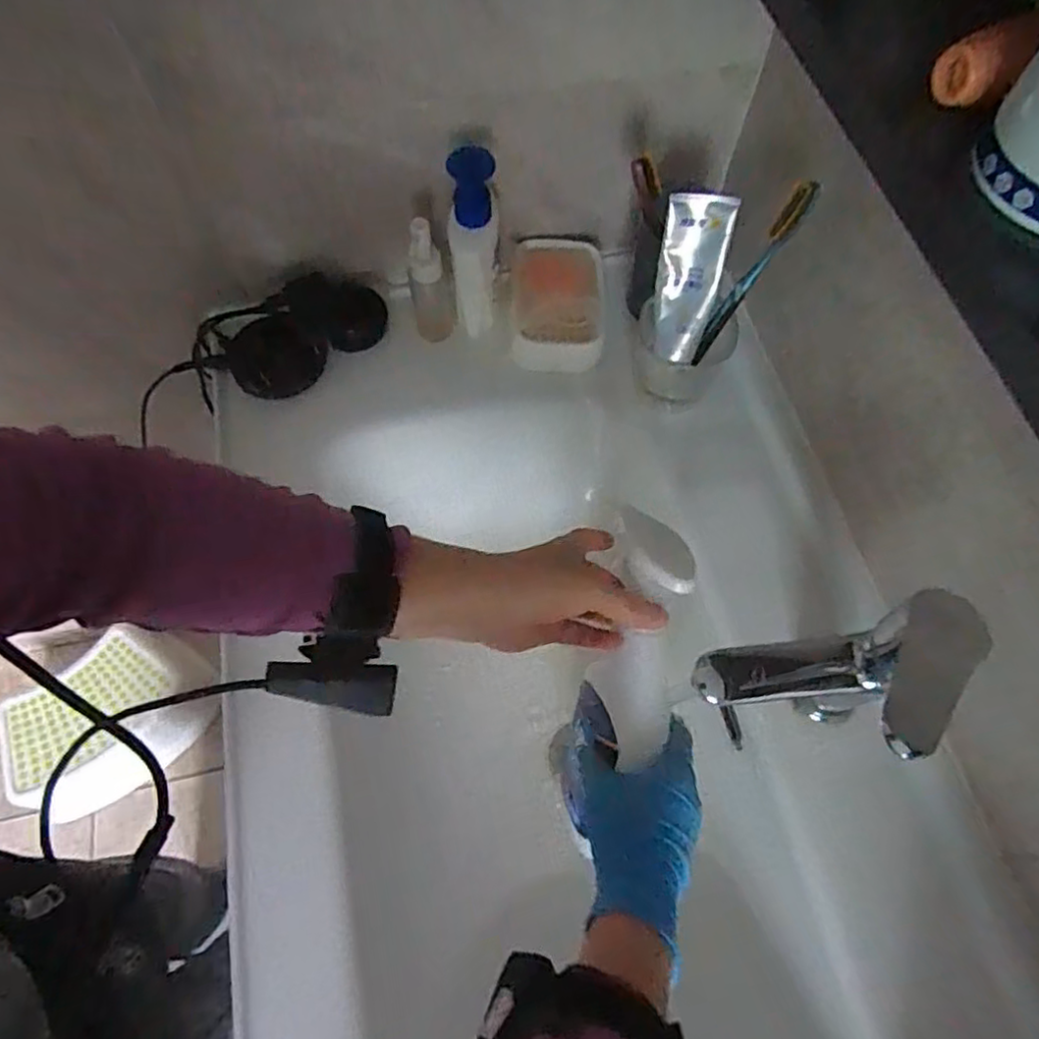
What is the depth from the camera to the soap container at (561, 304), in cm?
62.6
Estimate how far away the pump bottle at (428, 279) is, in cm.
57.7
